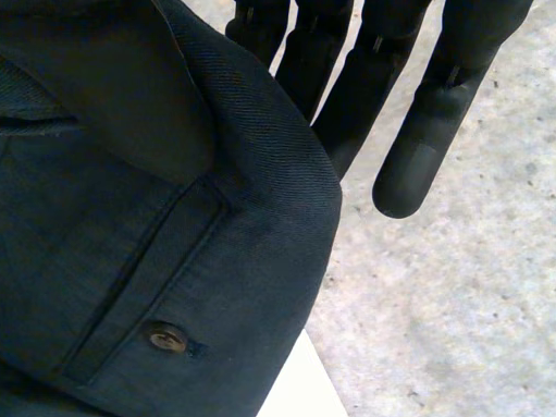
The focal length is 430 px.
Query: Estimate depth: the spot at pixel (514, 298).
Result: approximately 59.3 centimeters
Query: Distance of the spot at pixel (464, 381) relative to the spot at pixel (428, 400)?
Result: approximately 5.8 centimeters
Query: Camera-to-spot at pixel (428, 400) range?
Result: approximately 62.6 centimeters
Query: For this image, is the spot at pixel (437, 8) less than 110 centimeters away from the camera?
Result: yes
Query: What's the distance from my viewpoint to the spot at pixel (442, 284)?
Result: approximately 62.6 centimeters
